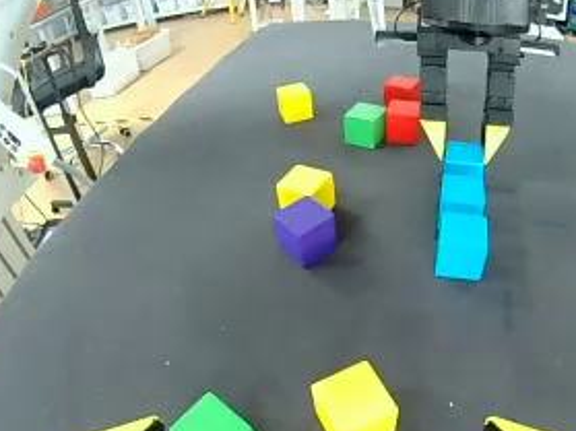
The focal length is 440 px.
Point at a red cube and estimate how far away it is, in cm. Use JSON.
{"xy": [401, 112], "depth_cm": 37.5}
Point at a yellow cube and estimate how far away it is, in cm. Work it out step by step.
Location: (356, 409)
Endpoints: (323, 424), (386, 393)
Span in the image = sqrt((386 - 323)^2 + (424 - 393)^2) = 70 px
True span ≈ 3.1 cm
Depth = focal length * true span / span in the image = 440 * 3.1 / 70 = 19.5 cm
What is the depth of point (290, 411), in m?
0.221
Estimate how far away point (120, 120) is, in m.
2.265
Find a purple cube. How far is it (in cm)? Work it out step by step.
Location: (306, 225)
Endpoints: (292, 205), (323, 259)
Span in the image = sqrt((323 - 292)^2 + (259 - 205)^2) = 62 px
True span ≈ 4.1 cm
Depth = focal length * true span / span in the image = 440 * 4.1 / 62 = 29.1 cm
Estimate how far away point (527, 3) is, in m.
0.212
